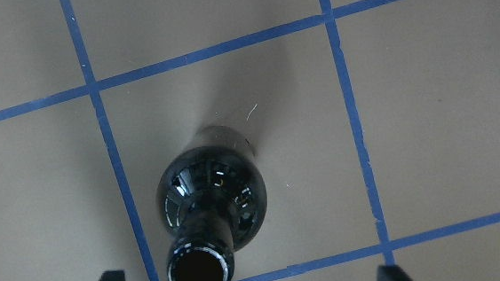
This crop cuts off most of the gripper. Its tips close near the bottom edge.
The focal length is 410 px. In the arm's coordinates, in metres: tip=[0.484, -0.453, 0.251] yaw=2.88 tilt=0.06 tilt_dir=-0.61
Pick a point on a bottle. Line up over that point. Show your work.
Bottle: pixel (210, 194)
Where the gripper would land: (247, 212)
Error right in the image ~ -0.021 m
Error up in the image ~ 0.013 m
Image right, in the arm's axes = (cos(yaw), sin(yaw)) = (cos(2.88), sin(2.88)) = (-0.966, 0.259)
Image up, in the arm's axes = (-sin(yaw), cos(yaw)) = (-0.259, -0.966)
Move = error right * image right + error up * image up = -0.021 * (-0.966, 0.259) + 0.013 * (-0.259, -0.966) = (0.017, -0.018) m
New position = tip + move = (0.484, -0.453) + (0.017, -0.018) = (0.501, -0.471) m
Distance to move = sqrt(0.017**2 + (-0.018)**2) = 0.025 m
Lined up before moving (within 0.02 m)? 0.025 >= 0.02, so no
